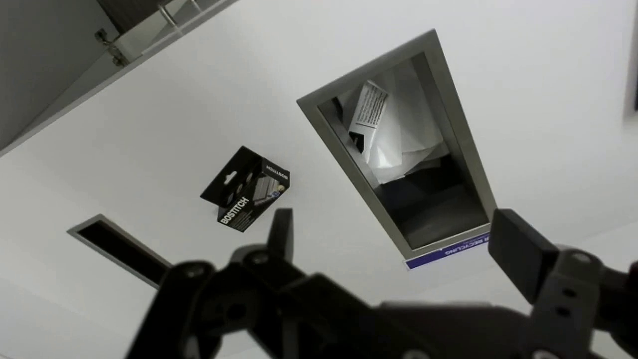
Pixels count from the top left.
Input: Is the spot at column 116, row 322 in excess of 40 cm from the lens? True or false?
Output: True
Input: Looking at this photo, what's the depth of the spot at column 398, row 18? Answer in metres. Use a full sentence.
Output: Seen from the camera, the spot at column 398, row 18 lies at a depth of 0.358 m.
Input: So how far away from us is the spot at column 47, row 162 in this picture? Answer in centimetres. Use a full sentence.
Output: The spot at column 47, row 162 has a depth from the camera of 44.8 cm.
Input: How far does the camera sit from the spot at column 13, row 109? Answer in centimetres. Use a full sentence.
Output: Relative to the camera, the spot at column 13, row 109 sits at a depth of 71.9 cm.
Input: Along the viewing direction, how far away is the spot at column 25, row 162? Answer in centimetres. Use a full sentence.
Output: The z-distance from the camera to the spot at column 25, row 162 is 44.6 cm.
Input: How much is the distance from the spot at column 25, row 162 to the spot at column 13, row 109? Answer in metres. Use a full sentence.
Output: From the spot at column 25, row 162 to the spot at column 13, row 109 it is 0.385 m.
